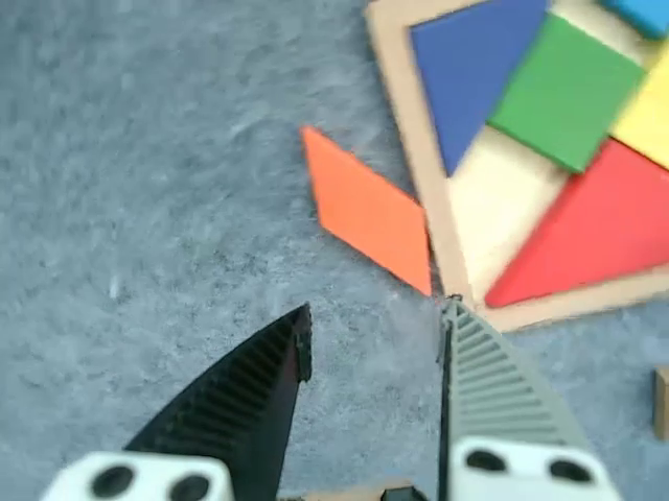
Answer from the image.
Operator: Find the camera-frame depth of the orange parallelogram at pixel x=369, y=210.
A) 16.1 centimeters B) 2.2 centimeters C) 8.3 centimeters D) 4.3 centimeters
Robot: A) 16.1 centimeters
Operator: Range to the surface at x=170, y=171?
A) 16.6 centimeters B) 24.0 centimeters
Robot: A) 16.6 centimeters
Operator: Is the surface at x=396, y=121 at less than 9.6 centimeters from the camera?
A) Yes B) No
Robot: B) No
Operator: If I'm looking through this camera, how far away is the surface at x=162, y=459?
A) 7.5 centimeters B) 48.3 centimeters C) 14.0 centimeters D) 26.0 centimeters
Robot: A) 7.5 centimeters
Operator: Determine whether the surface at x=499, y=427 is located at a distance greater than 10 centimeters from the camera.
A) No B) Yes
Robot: A) No
